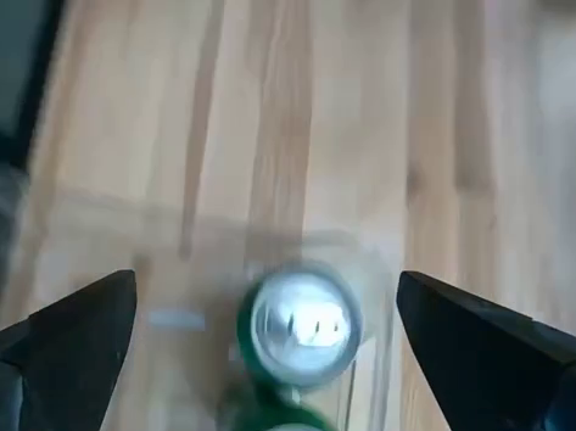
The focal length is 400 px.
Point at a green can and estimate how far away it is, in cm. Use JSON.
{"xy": [298, 314], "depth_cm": 18.4}
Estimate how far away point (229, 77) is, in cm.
34.7
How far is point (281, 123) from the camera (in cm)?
34.1
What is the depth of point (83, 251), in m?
0.310
